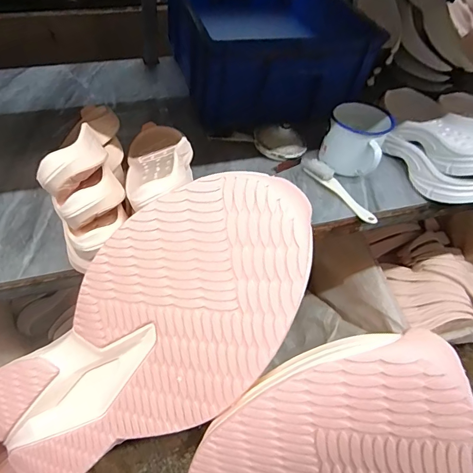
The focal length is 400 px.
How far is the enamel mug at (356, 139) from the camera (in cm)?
71.9
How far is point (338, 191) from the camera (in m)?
0.682
